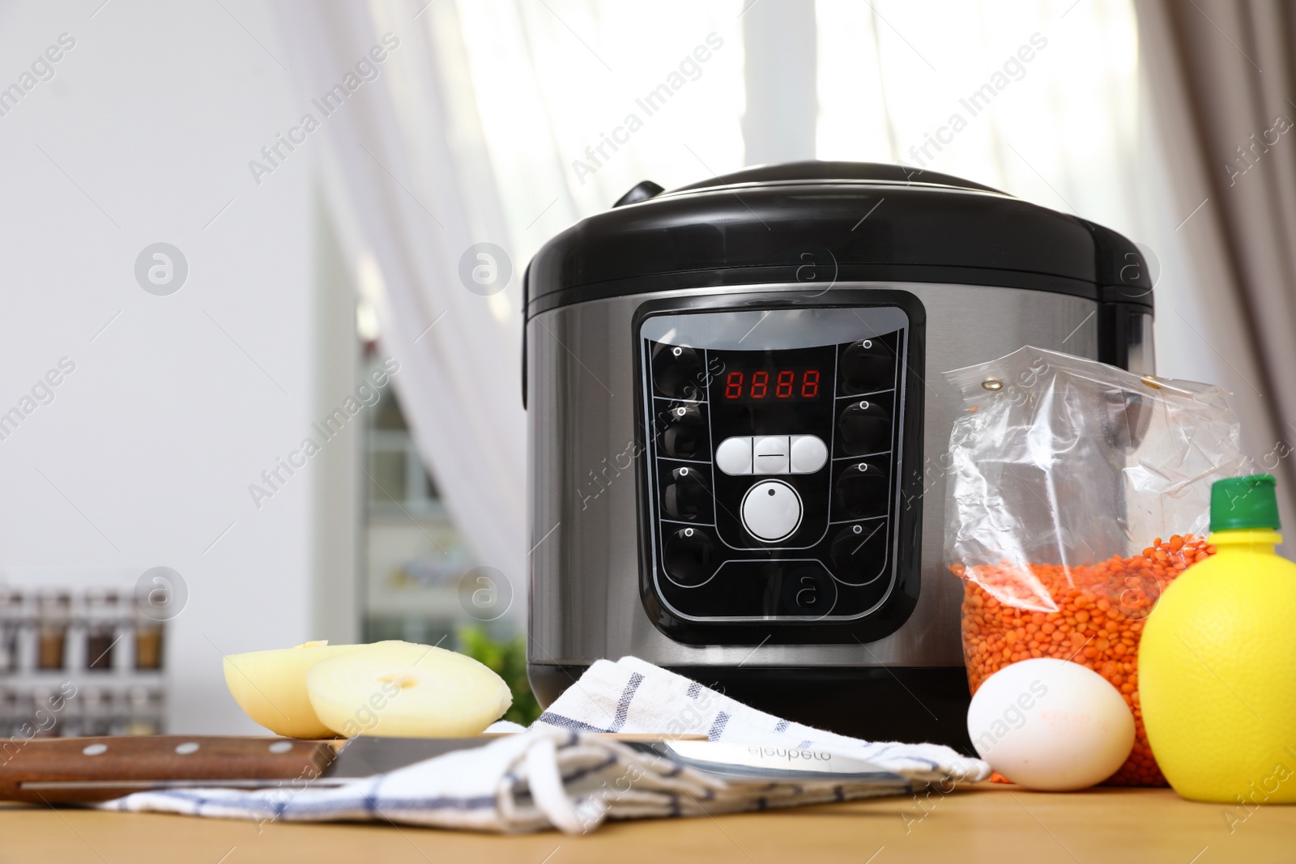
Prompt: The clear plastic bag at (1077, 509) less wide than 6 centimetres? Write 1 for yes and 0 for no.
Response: 0

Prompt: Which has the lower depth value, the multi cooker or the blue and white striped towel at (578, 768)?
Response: blue and white striped towel

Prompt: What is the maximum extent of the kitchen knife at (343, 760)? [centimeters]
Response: 29.8

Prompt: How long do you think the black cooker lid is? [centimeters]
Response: 26.5

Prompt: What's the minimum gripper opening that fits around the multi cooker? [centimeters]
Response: 29.7

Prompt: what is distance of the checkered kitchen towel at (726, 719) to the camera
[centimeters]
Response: 67.1

